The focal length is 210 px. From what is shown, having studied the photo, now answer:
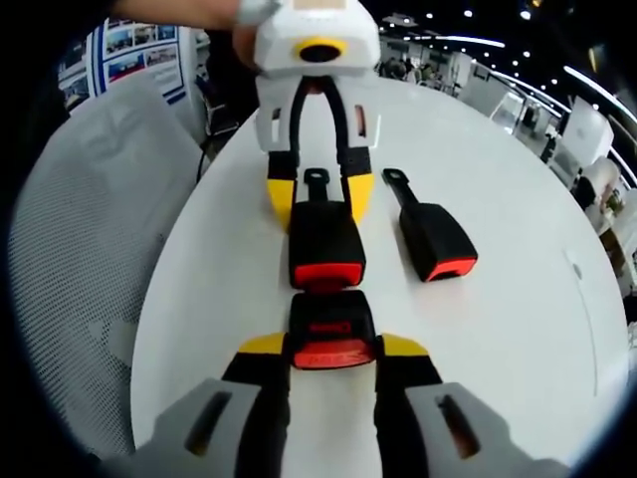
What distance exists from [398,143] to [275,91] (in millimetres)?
261

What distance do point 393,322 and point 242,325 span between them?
0.106 metres

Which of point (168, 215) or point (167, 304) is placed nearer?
point (167, 304)

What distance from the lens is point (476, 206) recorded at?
0.742 feet

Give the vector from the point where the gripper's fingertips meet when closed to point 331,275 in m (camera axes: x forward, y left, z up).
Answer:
(0.011, 0.000, 0.041)

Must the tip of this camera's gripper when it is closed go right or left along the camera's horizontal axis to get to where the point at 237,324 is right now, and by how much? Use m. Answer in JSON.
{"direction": "left", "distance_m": 0.066}

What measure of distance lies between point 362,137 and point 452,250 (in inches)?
4.28

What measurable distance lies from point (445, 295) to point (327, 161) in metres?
0.209

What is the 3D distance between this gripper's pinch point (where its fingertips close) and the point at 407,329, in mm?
55

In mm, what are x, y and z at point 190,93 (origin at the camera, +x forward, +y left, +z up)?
(1339, 1323, 1476)

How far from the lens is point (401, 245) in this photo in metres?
0.179

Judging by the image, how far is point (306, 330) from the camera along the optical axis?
0.108m

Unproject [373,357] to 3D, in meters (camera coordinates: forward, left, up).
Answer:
(0.102, -0.026, -0.062)

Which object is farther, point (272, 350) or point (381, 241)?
point (381, 241)

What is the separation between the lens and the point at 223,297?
142 mm

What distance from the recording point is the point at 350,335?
4.16 inches

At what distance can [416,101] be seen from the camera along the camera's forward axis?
62.5cm

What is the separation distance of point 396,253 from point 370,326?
0.262ft

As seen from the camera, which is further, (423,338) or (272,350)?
(423,338)

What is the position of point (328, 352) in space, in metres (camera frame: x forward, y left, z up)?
(0.099, -0.002, -0.056)

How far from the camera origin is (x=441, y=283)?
156mm

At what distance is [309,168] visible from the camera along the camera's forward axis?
0.241 m

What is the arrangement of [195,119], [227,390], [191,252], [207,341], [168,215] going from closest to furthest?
[227,390] < [207,341] < [191,252] < [168,215] < [195,119]

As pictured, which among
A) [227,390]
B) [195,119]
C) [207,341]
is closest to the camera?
[227,390]

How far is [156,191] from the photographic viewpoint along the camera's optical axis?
0.181 meters

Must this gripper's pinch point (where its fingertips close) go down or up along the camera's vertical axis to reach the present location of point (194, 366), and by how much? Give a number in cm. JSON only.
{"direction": "down", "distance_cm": 2.4}

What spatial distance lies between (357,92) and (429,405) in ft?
0.592
